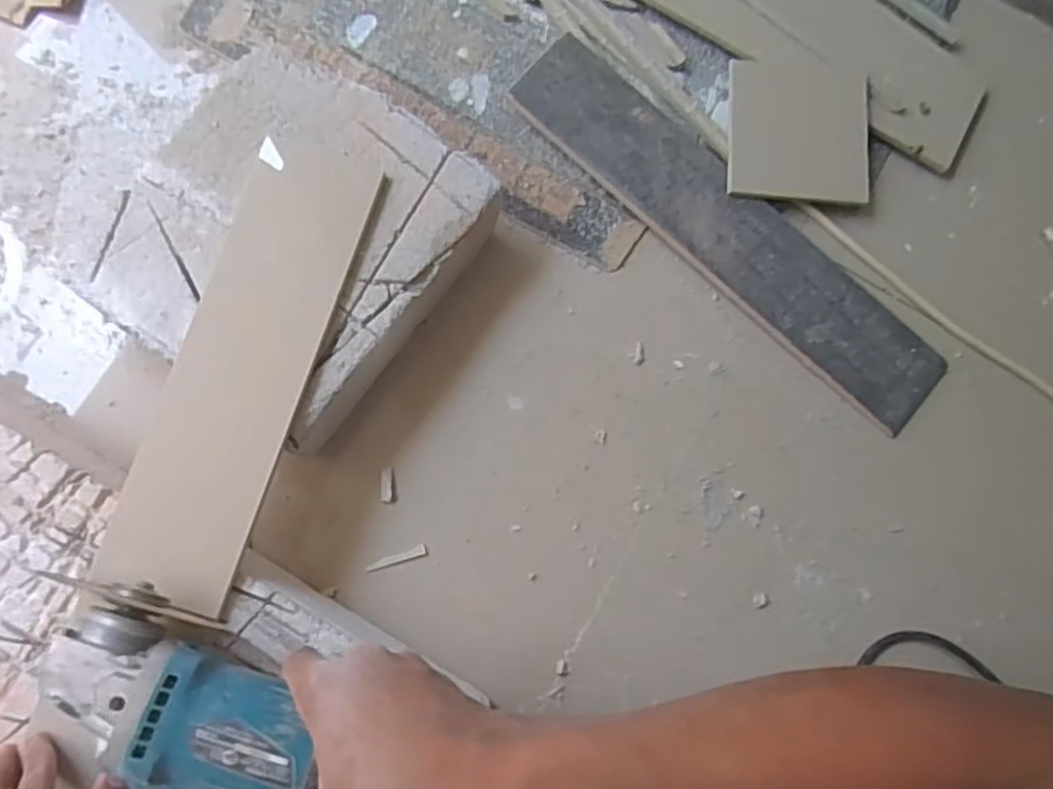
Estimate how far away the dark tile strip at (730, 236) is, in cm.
54.6
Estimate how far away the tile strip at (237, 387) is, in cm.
45.3
